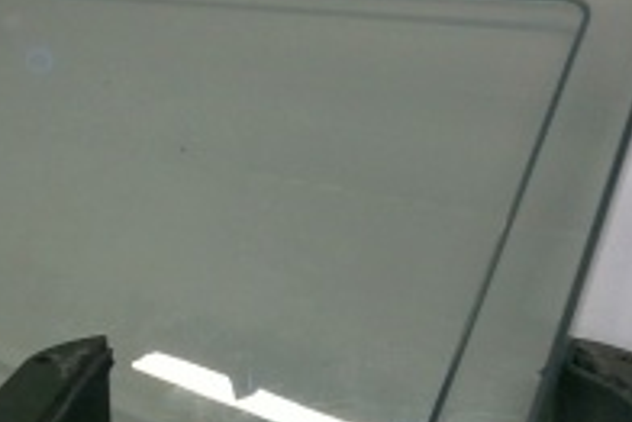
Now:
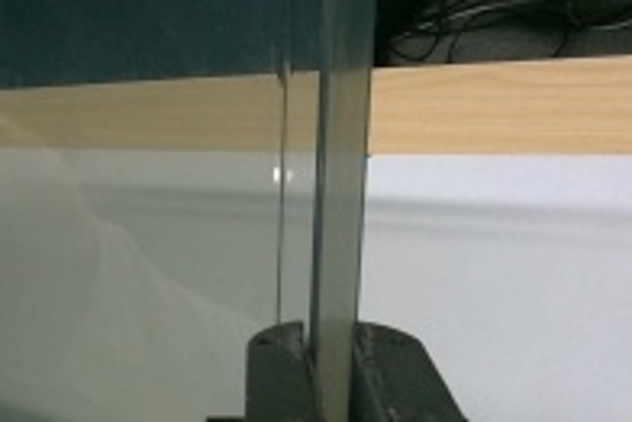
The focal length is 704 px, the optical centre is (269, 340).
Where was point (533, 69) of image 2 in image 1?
out of view
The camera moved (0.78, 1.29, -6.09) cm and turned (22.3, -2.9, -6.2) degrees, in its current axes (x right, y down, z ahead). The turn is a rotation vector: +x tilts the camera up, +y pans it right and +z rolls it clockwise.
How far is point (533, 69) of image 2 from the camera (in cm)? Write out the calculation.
Same point in image 1: out of view, so can't triangulate
Estimated depth ≈ 30.4 cm
